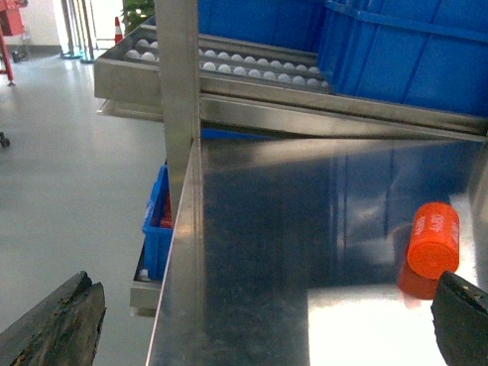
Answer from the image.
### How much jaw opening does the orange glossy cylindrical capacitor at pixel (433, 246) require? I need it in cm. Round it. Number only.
5

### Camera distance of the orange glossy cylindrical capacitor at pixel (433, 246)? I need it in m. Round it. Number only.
0.39

